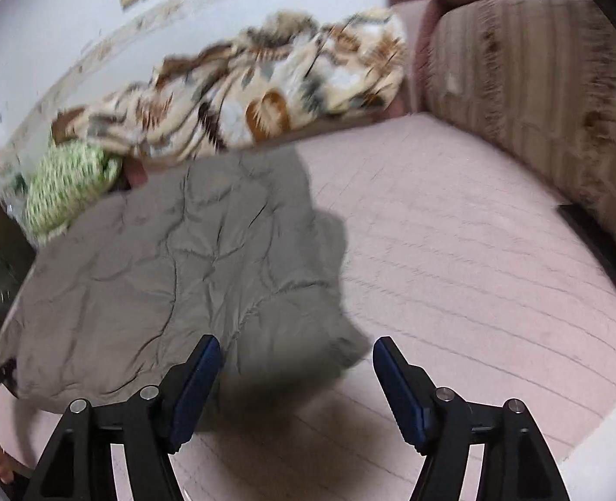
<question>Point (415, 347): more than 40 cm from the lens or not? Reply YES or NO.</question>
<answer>NO</answer>
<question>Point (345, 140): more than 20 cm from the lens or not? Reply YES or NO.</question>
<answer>YES</answer>
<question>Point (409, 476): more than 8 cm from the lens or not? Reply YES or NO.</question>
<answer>YES</answer>
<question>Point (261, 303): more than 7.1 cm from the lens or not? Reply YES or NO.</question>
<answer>YES</answer>
